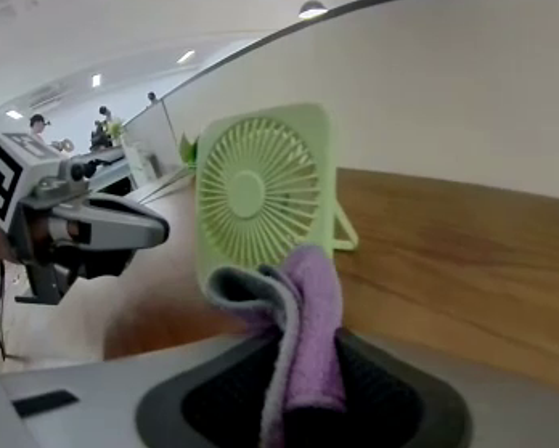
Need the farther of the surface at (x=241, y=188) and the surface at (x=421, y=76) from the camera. surface at (x=421, y=76)
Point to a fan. (x=259, y=187)
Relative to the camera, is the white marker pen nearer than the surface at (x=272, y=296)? can't see any white marker pen
